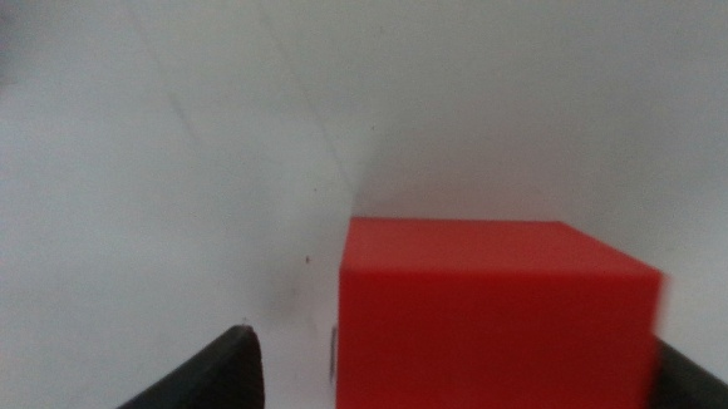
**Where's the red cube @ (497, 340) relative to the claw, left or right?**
right

